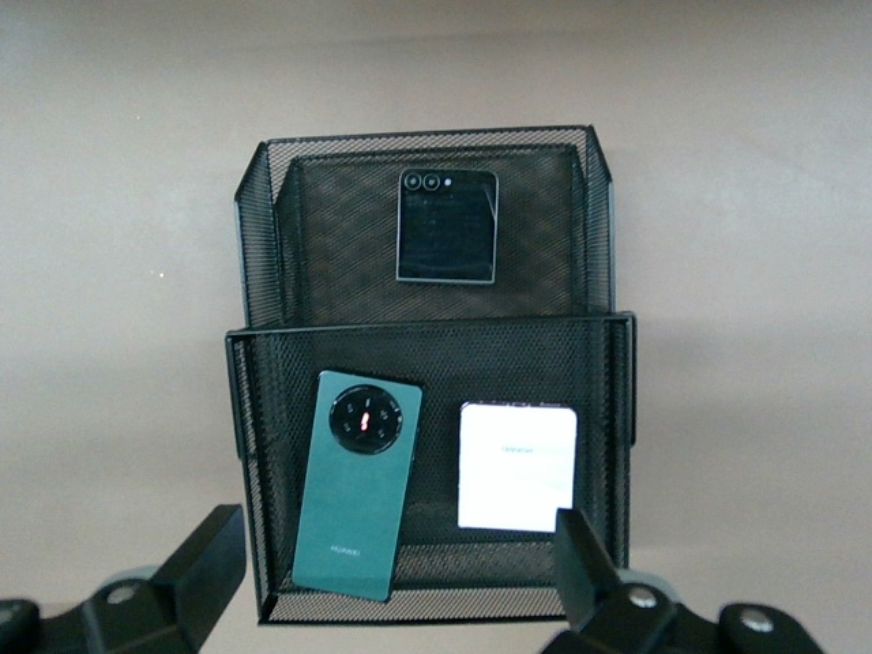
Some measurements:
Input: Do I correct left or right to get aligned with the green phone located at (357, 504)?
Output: left
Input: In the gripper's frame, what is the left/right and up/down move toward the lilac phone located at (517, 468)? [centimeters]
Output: 6.3 cm to the right and 5.0 cm down
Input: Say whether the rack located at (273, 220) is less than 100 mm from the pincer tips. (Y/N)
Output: N
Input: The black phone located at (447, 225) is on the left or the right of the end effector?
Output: right
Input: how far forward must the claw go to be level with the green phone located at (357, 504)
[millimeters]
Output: approx. 184 mm
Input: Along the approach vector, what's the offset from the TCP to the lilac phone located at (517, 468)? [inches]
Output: approx. 6.8 in
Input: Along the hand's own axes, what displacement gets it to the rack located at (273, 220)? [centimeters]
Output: 11.3 cm to the left, 11.4 cm up and 25.2 cm forward
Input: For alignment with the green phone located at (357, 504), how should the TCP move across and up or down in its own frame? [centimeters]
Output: 4.3 cm to the left and 8.1 cm down
